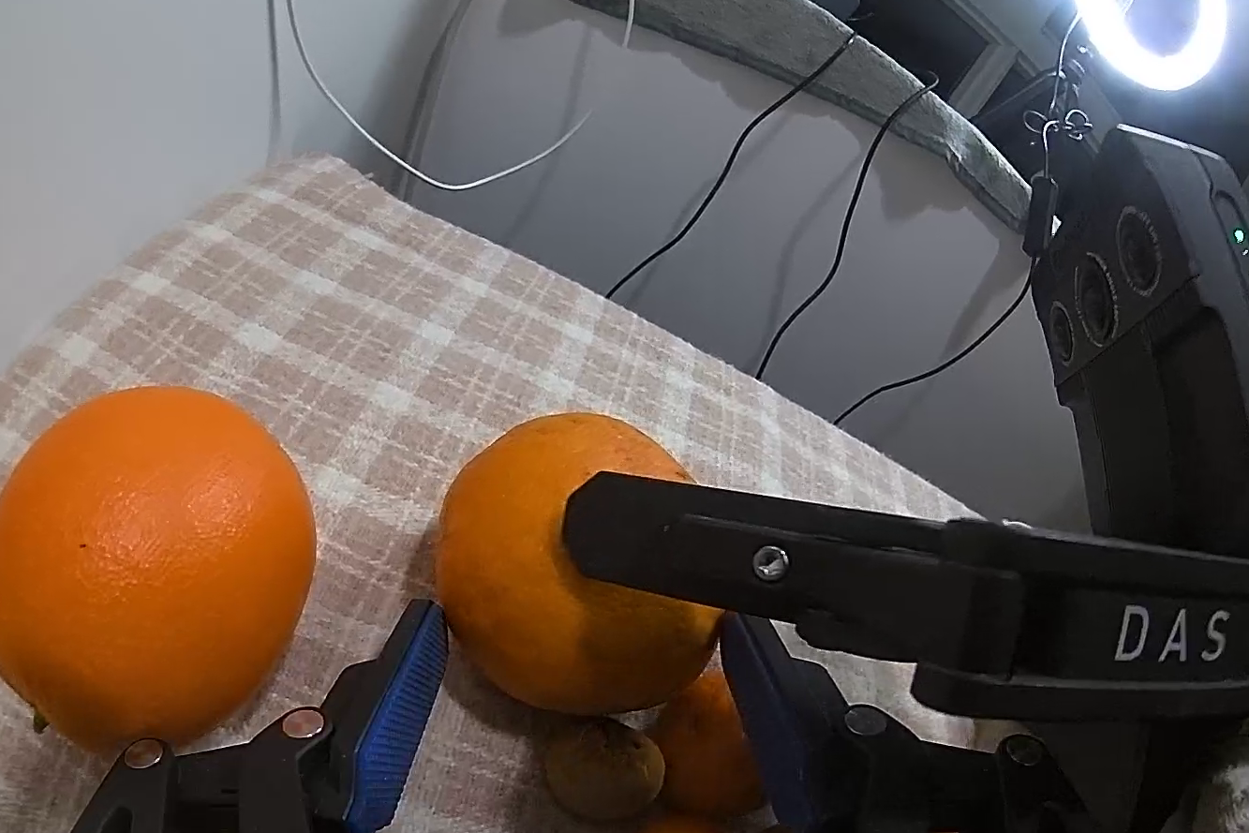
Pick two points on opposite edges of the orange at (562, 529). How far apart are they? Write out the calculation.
Real size ~ 6.4 cm
Edges: (539, 417), (601, 713)
Size in the image = sqrt((601 - 539)**2 + (713 - 417)**2) = 302 px
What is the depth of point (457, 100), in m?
0.361
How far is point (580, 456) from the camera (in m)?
0.118
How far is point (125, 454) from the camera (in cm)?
7.1
